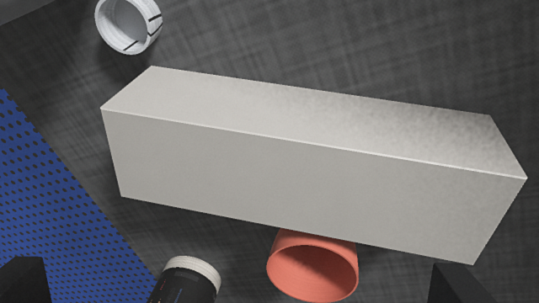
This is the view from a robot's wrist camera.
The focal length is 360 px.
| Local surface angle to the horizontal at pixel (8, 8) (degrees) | 88 |
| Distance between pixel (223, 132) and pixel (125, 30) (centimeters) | 11.5 |
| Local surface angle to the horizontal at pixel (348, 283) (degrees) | 87 |
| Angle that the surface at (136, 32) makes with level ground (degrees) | 0 |
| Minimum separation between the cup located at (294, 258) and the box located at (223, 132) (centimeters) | 1.2 |
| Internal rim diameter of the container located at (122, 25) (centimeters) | 3.4 |
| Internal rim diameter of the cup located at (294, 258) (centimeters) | 6.5 |
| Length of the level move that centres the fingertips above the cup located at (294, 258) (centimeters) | 14.7 |
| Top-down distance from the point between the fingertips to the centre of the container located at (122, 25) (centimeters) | 12.1 |
